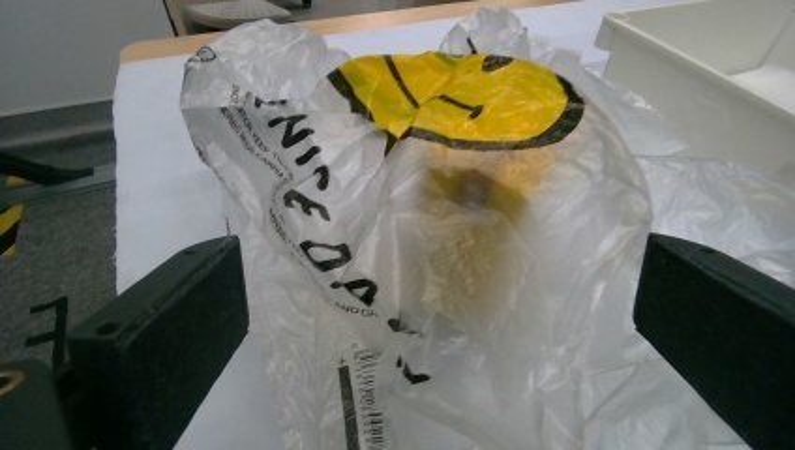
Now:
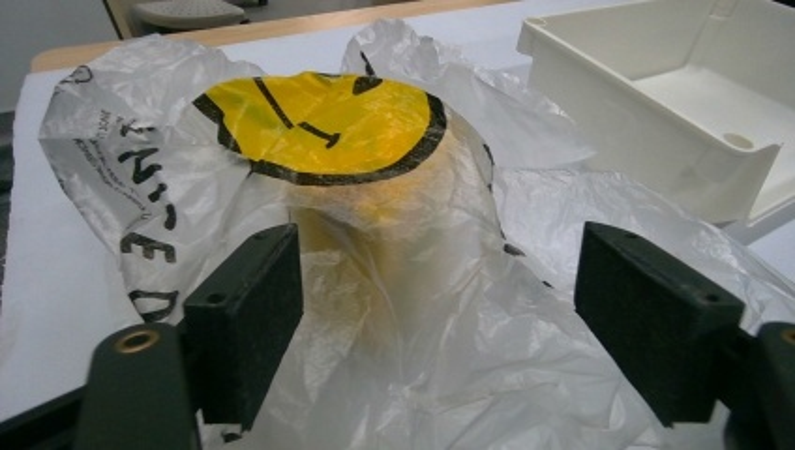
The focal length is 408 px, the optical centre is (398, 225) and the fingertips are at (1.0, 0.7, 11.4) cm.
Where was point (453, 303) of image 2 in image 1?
[604, 269]
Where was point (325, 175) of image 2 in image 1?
[478, 141]
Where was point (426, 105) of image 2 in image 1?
[558, 83]
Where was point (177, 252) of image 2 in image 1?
[328, 211]
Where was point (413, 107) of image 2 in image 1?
[547, 84]
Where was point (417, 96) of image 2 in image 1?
[547, 74]
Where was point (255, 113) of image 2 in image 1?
[385, 88]
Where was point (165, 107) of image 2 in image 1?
[277, 87]
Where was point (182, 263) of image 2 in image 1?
[337, 221]
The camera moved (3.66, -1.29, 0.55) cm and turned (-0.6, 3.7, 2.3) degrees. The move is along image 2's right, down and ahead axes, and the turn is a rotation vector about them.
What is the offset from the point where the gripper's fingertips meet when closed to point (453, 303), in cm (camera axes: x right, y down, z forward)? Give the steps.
Match in image 1: (604, 269)
Lens distortion: small
Corrected for the turn = (604, 269) rotated by (0.6, -3.7, -2.3) degrees = (573, 256)
Disparity in x = 573 - 453 = 120 px
Pixels from centre = 573 - 398 = 175 px
Depth = (focal length * move right - pixels from centre * move ahead) / disparity = (408 * 3.66 - 175 * 0.55) / 120 = (1493.28 - 96.25) / 120 = 1397.03 / 120 = 11.6 cm
Right of the camera = (x - centre x) * depth / focal length = (453 - 398) * 11.6 / 408 = 1.6 cm
Down from the camera = (y - centre y) * depth / focal length = (303 - 225) * 11.6 / 408 = 2.2 cm
Offset = (right, down, depth) - fingertips = (1.6, 2.2, 11.6) - (1.0, 0.7, 11.4) = (0.6, 1.5, 0.2) cm
Would closing now pinch that exact spot? maybe
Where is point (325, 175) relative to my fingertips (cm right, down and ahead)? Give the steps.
Match in image 1: (478, 141)
Lens distortion: small
Corrected for the turn = (478, 141) rotated by (0.6, -3.7, -2.3) degrees = (448, 135)
Disparity in x = 448 - 325 = 123 px
Pixels from centre = 448 - 398 = 50 px
Depth = (focal length * move right - pixels from centre * move ahead) / disparity = (408 * 3.66 - 50 * 0.55) / 123 = (1493.28 - 27.5) / 123 = 1465.78 / 123 = 11.9 cm
Right of the camera = (x - centre x) * depth / focal length = (325 - 398) * 11.9 / 408 = -2.1 cm
Down from the camera = (y - centre y) * depth / focal length = (175 - 225) * 11.9 / 408 = -1.5 cm
Offset = (right, down, depth) - fingertips = (-2.1, -1.5, 11.9) - (1.0, 0.7, 11.4) = (-3.1, -2.2, 0.5) cm
Would closing now pinch that exact spot? no
